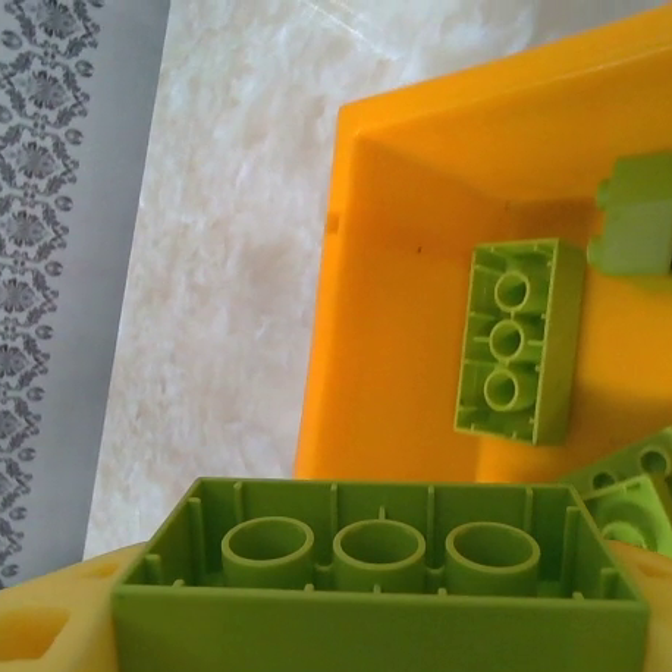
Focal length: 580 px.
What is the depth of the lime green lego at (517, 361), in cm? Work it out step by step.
Actual size ≈ 6.3 cm
Endpoints: (509, 438), (531, 241)
Size in the image = √((531 - 509)² + (438 - 241)²) = 198 px
Distance from the camera = focal length · actual size / size in the image = 580 · 6.3 / 198 = 18.5 cm
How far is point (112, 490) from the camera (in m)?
0.49
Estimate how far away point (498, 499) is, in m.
0.09
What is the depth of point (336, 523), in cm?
9.1
